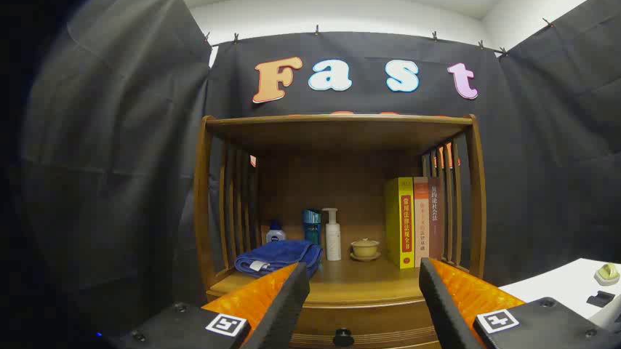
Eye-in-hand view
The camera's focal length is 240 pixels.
greater camera distance (the countertop located at <358, 285>, the small lidded bowl located at <365, 249>) - The small lidded bowl
the folded blue towel located at <278, 257> / the countertop located at <358, 285> distance - 0.210 m
the surface at <286, 176> z distance from camera - 0.843 m
the folded blue towel located at <278, 257> depth estimate - 0.565 m
measured depth of the white pump bottle located at <332, 235> - 0.733 m
